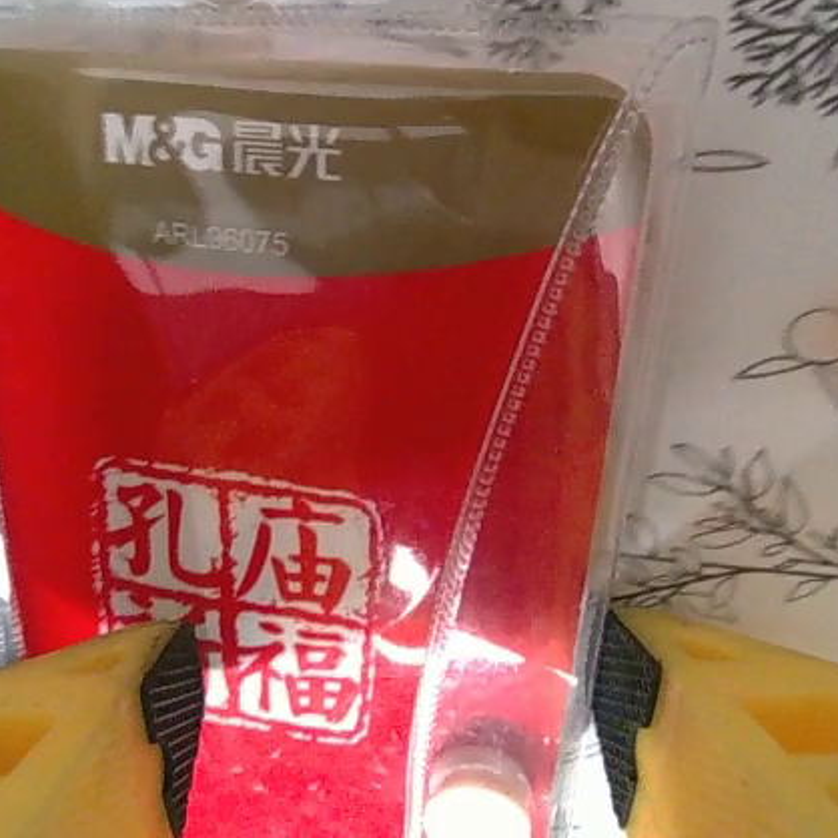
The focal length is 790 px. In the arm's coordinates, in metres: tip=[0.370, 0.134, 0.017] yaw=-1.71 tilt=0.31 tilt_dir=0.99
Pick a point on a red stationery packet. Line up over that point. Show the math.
Red stationery packet: pixel (279, 397)
Going straight down, the gripper lands at: (396, 654)
Gap right in the picture ≈ -0.010 m
Gap up in the picture ≈ 0.034 m
Picture right, in the arm's axes = (cos(yaw), sin(yaw)) = (cos(-1.71), sin(-1.71)) = (-0.139, -0.990)
Picture up, in the arm's axes = (-sin(yaw), cos(yaw)) = (0.990, -0.139)
Move = gap right × picture right + gap up × picture up = -0.010 × (-0.139, -0.990) + 0.034 × (0.990, -0.139) = (0.035, 0.005) m
New position = tip + move = (0.370, 0.134) + (0.035, 0.005) = (0.405, 0.139) m
Length of the move = √(0.035² + 0.005²) = 0.035 m
Lined up to begin with (within 0.02 m)? 0.035 ≥ 0.02, so no
